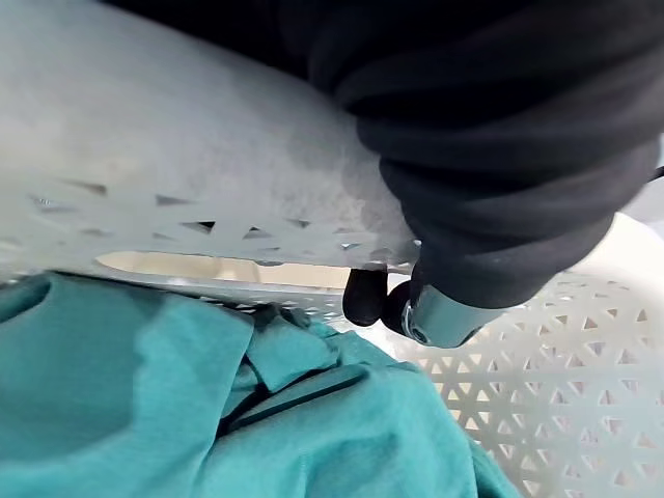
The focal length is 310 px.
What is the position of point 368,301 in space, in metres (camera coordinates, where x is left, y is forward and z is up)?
(-0.012, 0.120, -0.016)

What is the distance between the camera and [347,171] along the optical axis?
68 mm

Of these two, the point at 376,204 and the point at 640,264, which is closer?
the point at 376,204

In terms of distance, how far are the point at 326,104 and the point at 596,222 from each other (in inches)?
2.34

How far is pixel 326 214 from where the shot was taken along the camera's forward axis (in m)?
0.076

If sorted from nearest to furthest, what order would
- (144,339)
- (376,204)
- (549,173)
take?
(549,173) → (376,204) → (144,339)

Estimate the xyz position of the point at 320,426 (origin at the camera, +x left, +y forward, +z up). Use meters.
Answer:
(0.007, 0.115, -0.061)

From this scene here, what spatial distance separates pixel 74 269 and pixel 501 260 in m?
0.123

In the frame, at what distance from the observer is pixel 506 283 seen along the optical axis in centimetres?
7.6

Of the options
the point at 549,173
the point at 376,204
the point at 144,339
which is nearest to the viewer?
the point at 549,173

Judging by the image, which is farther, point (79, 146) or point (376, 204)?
point (376, 204)

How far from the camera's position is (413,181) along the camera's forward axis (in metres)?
0.063

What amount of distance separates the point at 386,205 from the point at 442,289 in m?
0.029

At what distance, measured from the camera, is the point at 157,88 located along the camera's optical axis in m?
0.051

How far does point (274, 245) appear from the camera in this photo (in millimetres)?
87

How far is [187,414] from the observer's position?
0.102 m

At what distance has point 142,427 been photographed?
0.320ft

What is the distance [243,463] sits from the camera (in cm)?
10.5

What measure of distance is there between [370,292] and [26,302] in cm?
11.4

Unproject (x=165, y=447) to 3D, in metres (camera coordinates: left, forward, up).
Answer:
(0.054, 0.098, -0.058)

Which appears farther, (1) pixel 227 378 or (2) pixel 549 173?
(1) pixel 227 378

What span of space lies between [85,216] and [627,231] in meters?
0.181

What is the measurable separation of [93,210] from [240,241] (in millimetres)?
32
